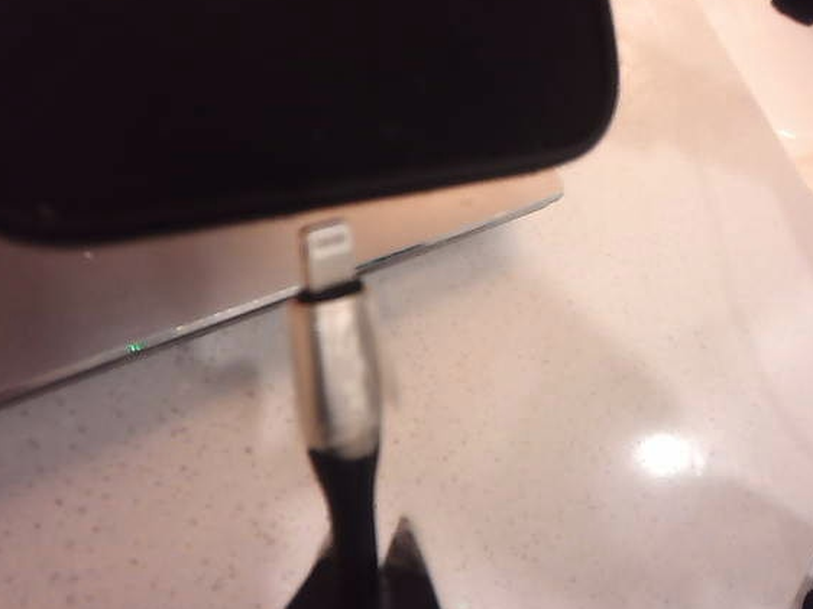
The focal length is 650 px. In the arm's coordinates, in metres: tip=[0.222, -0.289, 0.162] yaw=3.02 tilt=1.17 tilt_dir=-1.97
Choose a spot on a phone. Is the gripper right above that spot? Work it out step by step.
Phone: pixel (282, 62)
Going straight down, the gripper lands at: (201, 603)
Error right in the picture ≈ -0.038 m, ignoring height (the point only appears right of the landing spot because of the viewpoint)
Error up in the picture ≈ 0.034 m
Picture right, in the arm's axes = (cos(yaw), sin(yaw)) = (cos(3.02), sin(3.02)) = (-0.993, 0.121)
Picture up, in the arm's axes = (-sin(yaw), cos(yaw)) = (-0.121, -0.993)
Move = error right × picture right + error up × picture up = -0.038 × (-0.993, 0.121) + 0.034 × (-0.121, -0.993) = (0.034, -0.038) m
Goal = tip + move = (0.222, -0.289) + (0.034, -0.038) = (0.256, -0.327) m
Length of the move = √(0.034² + (-0.038)²) = 0.051 m
Lined up (within 0.02 m)? 0.051 ≥ 0.02, so no
